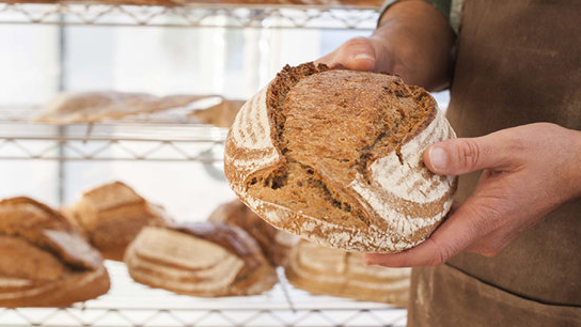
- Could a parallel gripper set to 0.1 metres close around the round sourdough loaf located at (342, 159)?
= no
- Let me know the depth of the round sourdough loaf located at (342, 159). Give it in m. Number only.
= 0.72
